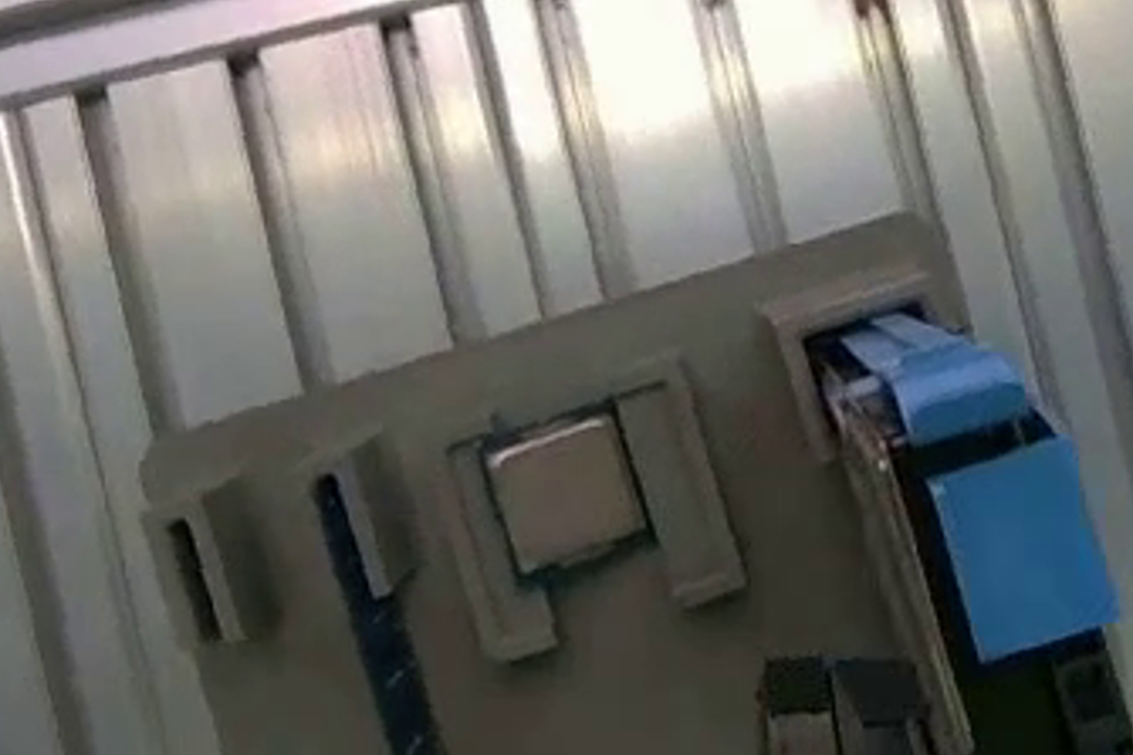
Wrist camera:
Check whether the width of the small chip located at x=569, y=489 is under 4.6 cm.
A. No
B. Yes
B
depth of the small chip located at x=569, y=489
A. 18.3 cm
B. 56.5 cm
C. 32.2 cm
C
Depth reading at the disk located at x=989, y=526?
A. 18.3 cm
B. 8.4 cm
A
What's the distance to the grey tray located at x=623, y=716 from the camera position?
A. 32.9 cm
B. 22.5 cm
A
